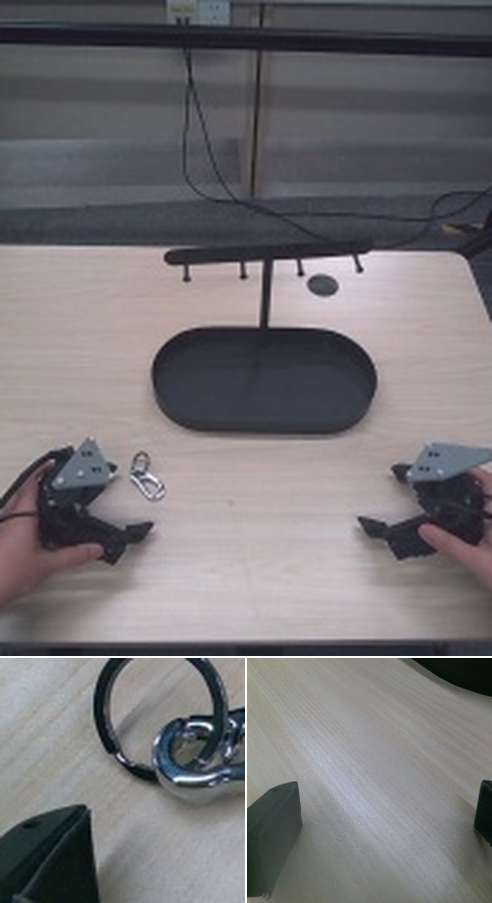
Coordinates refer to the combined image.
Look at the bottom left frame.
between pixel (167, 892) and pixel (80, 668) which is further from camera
pixel (80, 668)
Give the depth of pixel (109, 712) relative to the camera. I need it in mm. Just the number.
124
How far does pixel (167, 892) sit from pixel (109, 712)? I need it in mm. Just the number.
44
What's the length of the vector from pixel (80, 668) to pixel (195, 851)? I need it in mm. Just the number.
58
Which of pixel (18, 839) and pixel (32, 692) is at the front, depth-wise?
pixel (18, 839)
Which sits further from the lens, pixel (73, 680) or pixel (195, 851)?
pixel (73, 680)
